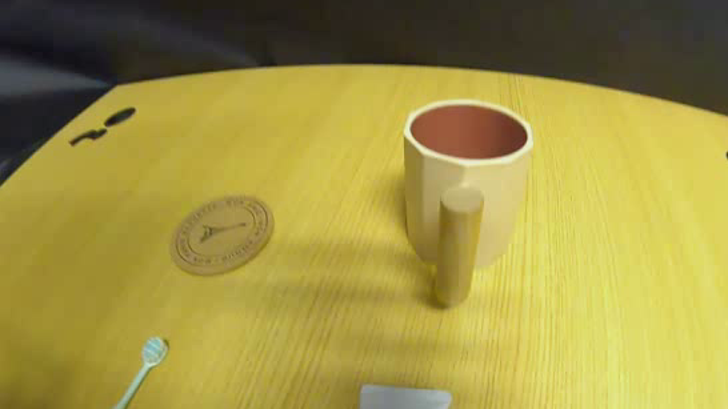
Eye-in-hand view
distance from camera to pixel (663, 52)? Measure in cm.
41.9 centimetres
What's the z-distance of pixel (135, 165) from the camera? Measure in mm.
459 millimetres
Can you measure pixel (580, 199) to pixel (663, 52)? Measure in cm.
31.1 centimetres
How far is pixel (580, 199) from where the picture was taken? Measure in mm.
331 millimetres
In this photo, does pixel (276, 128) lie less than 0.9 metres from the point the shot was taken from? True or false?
true
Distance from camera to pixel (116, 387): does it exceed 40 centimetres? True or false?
false
